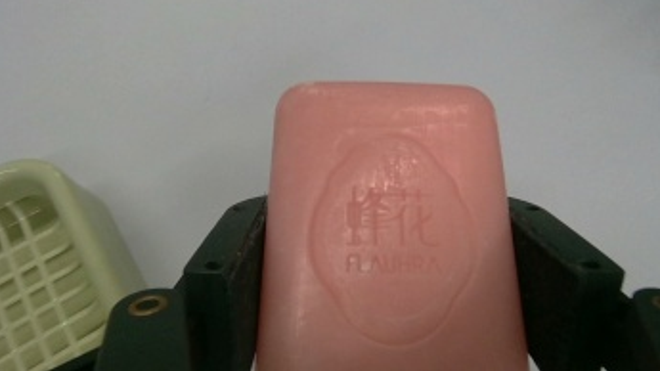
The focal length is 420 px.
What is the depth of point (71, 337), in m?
0.15
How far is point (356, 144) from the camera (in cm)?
8.0
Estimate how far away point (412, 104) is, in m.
0.08
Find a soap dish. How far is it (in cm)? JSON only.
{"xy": [33, 268], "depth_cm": 16.2}
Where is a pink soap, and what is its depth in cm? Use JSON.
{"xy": [391, 341], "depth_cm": 6.9}
